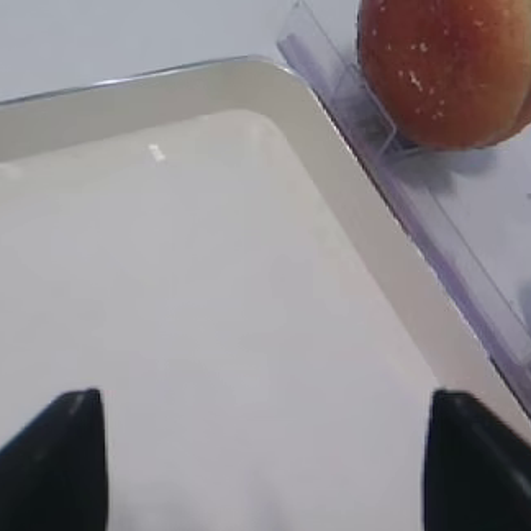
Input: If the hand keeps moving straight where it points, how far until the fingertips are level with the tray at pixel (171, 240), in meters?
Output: Roughly 0.199 m ahead of the tips.
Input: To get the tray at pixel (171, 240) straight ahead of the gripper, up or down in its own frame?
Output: Move down.
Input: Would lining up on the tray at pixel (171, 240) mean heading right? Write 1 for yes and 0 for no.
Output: 0
